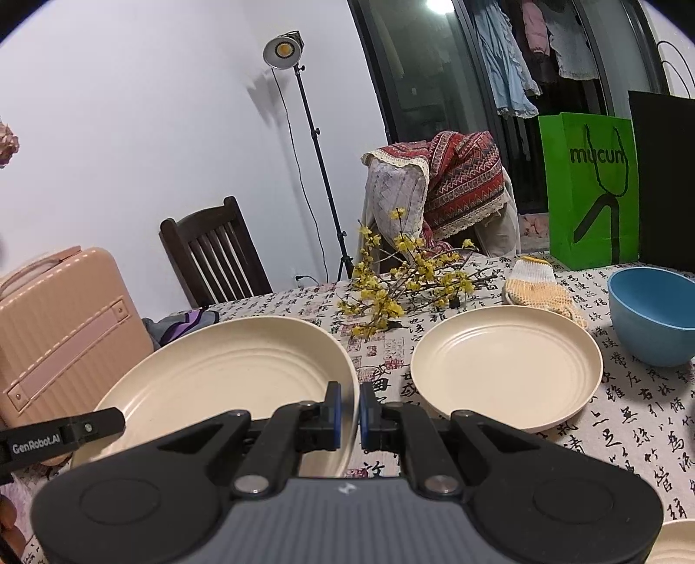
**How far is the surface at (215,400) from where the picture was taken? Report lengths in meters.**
0.184 m

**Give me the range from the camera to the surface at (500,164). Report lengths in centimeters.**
92.2 cm

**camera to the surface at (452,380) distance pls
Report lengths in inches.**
12.6 in

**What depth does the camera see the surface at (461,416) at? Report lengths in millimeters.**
84 mm

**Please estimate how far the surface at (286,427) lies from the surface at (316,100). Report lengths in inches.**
72.0 in

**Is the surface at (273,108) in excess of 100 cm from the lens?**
Yes

